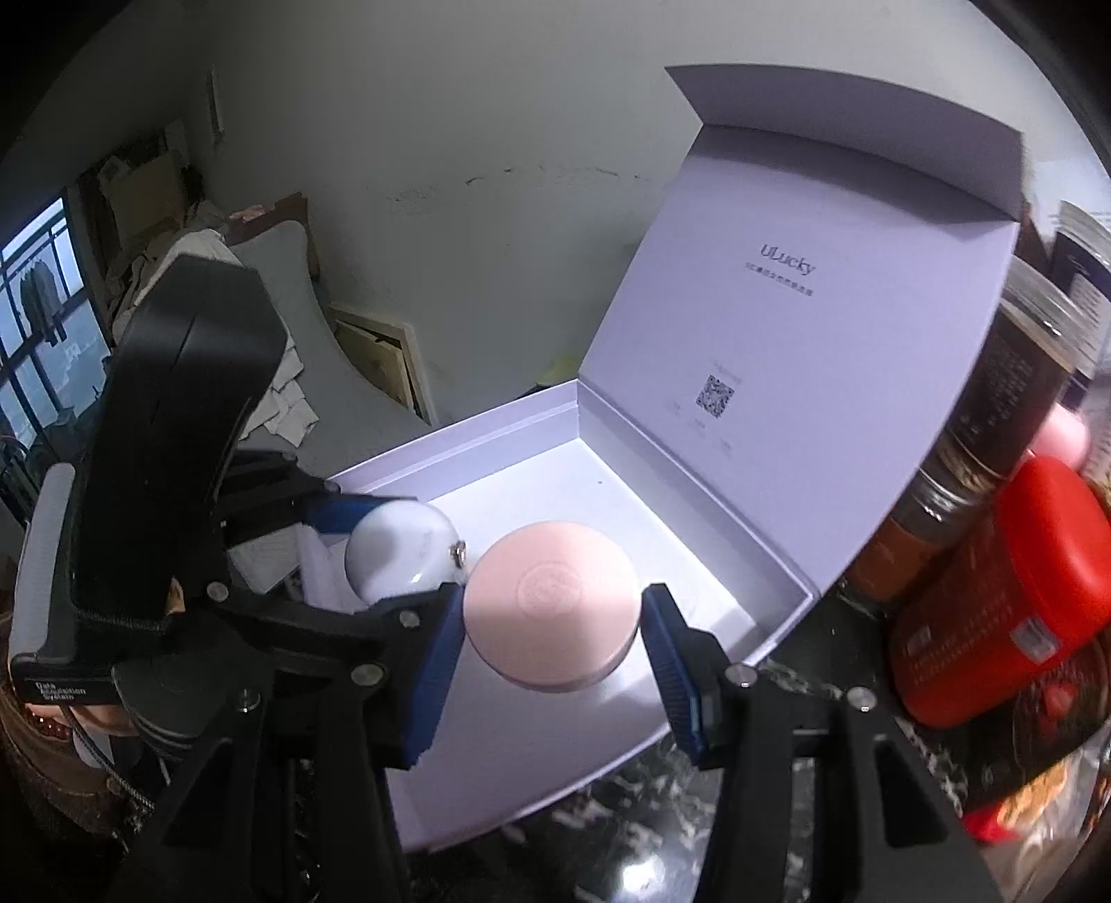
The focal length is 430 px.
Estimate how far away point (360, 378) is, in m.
0.844
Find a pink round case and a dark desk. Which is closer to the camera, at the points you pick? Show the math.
Pink round case: at (553, 615), depth ≈ 10.9 cm
Dark desk: at (625, 834), depth ≈ 15.4 cm
Depths: 10.9 < 15.4
Closer to the camera: pink round case
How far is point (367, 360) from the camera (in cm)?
91.5
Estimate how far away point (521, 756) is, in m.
0.188
